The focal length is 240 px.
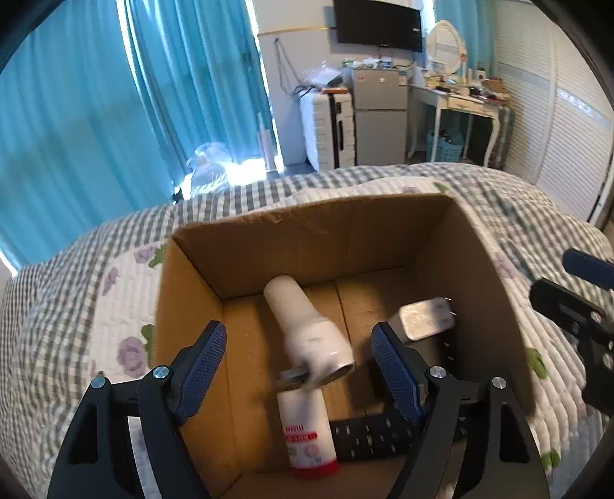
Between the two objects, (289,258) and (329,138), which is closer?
(289,258)

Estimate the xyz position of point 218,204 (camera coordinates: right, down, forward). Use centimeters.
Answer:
(-11.7, -8.5, 32.6)

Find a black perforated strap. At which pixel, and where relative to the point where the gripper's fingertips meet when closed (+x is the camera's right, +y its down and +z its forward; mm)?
[368, 438], offset (53, 97, 5)

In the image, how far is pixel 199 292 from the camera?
17.3 centimetres

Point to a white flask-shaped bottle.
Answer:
(307, 326)

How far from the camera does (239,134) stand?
171.1 centimetres

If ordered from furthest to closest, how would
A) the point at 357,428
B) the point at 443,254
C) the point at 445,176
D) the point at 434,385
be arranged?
the point at 445,176 → the point at 443,254 → the point at 357,428 → the point at 434,385

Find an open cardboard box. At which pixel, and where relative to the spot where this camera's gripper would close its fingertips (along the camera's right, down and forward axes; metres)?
(245, 246), offset (-0.037, -0.046, 0.034)

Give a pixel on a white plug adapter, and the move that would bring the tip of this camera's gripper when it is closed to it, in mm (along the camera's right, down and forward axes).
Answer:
[426, 317], offset (102, 9, 34)

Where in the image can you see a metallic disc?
(293, 378)

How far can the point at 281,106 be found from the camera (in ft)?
5.015

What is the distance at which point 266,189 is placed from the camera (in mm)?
331

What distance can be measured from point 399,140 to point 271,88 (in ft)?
3.366

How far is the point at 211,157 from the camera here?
4.896 feet

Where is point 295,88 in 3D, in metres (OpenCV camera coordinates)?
(-0.016, -1.308, 1.426)

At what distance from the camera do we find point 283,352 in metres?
0.202

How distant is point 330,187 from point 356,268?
14.7 centimetres

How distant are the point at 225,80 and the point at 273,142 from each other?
68.0 cm

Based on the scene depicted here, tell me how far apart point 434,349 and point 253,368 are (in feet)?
0.514

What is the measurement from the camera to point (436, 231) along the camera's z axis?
18.5 centimetres

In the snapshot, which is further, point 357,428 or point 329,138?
point 329,138

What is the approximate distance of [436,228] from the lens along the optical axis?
0.184m

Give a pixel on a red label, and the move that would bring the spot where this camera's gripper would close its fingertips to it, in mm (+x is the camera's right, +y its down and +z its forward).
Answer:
(308, 438), offset (8, 90, 3)
